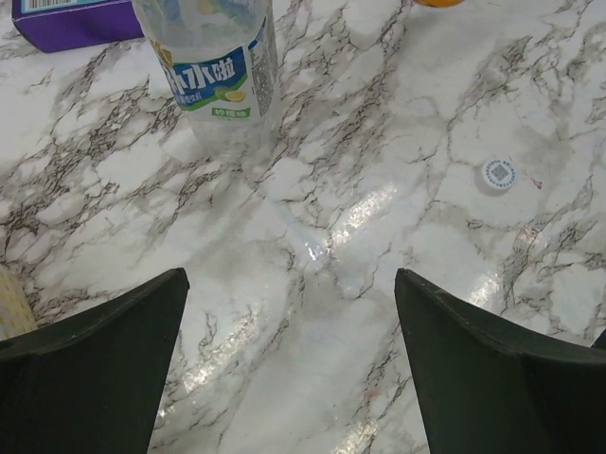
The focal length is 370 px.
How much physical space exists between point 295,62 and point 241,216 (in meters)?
0.156

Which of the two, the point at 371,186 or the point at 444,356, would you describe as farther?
the point at 371,186

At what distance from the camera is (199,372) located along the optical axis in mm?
271

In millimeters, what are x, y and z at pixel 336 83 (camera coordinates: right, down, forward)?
(28, -135, 337)

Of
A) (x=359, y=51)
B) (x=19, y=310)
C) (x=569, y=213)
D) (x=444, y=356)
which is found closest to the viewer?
(x=444, y=356)

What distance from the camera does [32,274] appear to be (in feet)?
0.951

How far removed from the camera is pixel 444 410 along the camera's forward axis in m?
0.101

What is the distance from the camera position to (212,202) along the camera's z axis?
306 mm

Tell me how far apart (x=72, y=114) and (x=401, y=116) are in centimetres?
29.3

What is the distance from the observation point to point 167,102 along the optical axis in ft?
1.087

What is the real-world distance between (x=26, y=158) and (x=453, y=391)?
14.60 inches

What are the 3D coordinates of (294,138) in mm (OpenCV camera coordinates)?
(-9, -81, 322)

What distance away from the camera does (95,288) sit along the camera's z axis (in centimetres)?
28.7

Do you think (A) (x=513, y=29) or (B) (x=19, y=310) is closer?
(B) (x=19, y=310)

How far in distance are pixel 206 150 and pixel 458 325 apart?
261mm

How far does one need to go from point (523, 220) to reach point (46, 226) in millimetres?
391

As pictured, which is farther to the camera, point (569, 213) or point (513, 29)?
point (513, 29)

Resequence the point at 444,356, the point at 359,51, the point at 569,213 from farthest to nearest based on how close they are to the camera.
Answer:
the point at 359,51
the point at 569,213
the point at 444,356

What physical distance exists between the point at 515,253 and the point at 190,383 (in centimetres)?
27.1

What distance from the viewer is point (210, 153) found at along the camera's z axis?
0.308 m

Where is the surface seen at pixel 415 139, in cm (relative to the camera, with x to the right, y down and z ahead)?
(9.5, -8.0, 32.2)

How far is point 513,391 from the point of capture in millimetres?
69

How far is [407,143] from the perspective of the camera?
0.321m
